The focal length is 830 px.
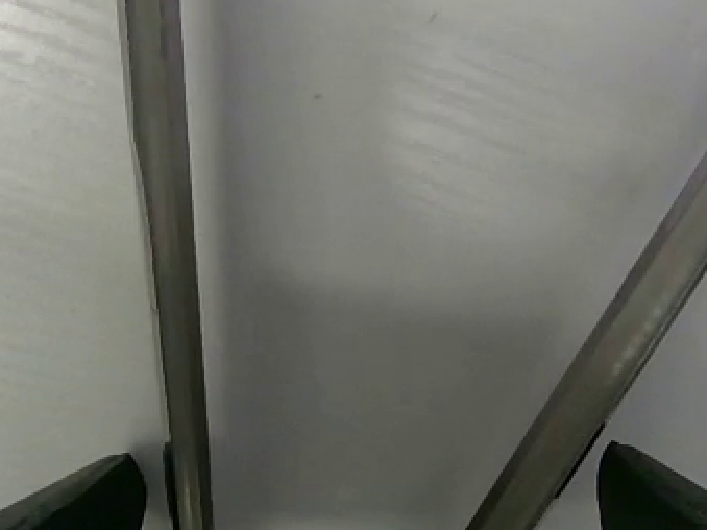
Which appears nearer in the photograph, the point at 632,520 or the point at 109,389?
the point at 632,520

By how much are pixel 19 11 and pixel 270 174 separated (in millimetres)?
45

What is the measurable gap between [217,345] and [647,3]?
9.4 cm

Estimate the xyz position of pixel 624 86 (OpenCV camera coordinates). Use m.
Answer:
(0.046, -0.030, 0.142)

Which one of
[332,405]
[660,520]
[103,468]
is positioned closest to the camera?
[660,520]

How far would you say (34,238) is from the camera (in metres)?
0.143

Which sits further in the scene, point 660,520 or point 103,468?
point 103,468

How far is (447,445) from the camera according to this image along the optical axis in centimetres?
15.6

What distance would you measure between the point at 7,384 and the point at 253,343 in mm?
44

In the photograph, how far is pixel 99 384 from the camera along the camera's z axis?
14.9 centimetres

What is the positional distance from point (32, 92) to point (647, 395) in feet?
0.401

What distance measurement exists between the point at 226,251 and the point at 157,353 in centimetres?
2.2

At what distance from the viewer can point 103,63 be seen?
0.449 feet

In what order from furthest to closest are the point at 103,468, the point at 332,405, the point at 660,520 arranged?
the point at 332,405
the point at 103,468
the point at 660,520

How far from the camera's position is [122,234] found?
14.3cm

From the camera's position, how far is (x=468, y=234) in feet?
0.481

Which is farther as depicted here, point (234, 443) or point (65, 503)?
point (234, 443)

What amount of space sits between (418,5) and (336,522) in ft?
0.314

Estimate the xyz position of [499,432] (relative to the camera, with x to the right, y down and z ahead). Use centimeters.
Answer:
(2.8, 3.3, 15.6)

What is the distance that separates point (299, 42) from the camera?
0.452ft

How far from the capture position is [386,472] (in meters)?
0.157

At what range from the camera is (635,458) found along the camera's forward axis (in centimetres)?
12.9

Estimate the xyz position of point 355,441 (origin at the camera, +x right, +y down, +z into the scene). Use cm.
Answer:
(0.0, 3.4, 15.5)
